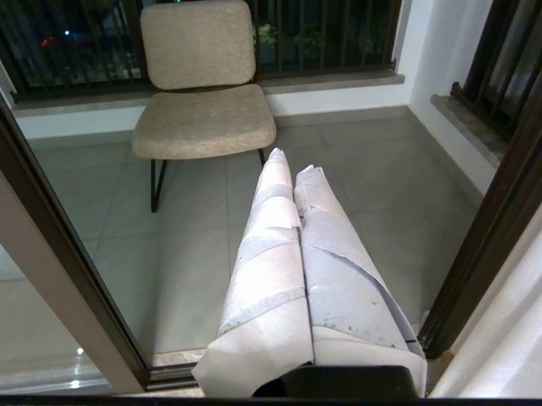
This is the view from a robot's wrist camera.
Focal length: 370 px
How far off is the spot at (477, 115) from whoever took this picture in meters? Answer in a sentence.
By my estimate, the spot at (477, 115) is 1.72 m from the camera.
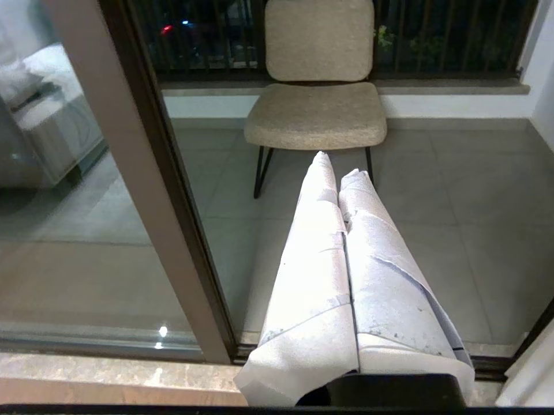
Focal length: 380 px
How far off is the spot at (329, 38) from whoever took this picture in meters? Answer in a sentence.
By my estimate, the spot at (329, 38) is 1.81 m from the camera.
